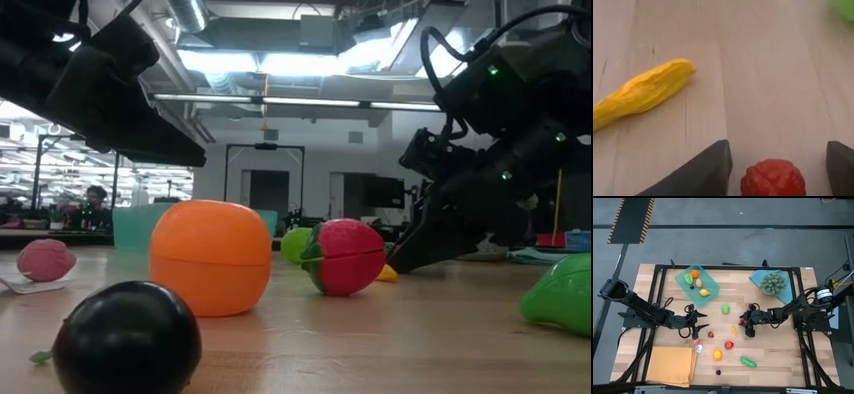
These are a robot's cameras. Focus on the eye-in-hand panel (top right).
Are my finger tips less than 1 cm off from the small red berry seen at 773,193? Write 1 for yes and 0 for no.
0
